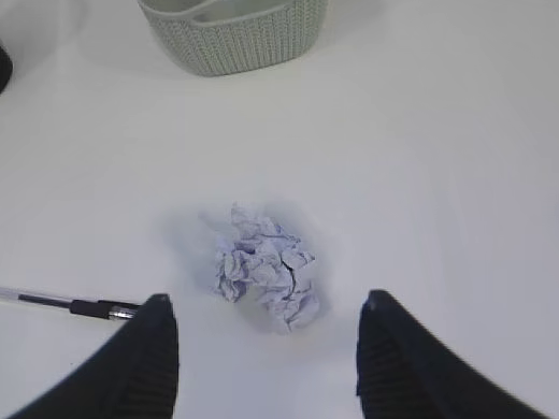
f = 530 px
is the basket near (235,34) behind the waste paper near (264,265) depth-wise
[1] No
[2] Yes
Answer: [2] Yes
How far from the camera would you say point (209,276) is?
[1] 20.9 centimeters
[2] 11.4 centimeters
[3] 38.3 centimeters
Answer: [3] 38.3 centimeters
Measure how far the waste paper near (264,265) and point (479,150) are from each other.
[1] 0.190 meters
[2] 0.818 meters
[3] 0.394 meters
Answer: [1] 0.190 meters
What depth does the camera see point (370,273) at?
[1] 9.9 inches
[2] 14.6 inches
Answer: [2] 14.6 inches
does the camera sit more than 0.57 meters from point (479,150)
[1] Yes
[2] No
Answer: [2] No
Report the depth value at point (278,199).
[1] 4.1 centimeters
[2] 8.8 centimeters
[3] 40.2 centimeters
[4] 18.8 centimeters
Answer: [3] 40.2 centimeters
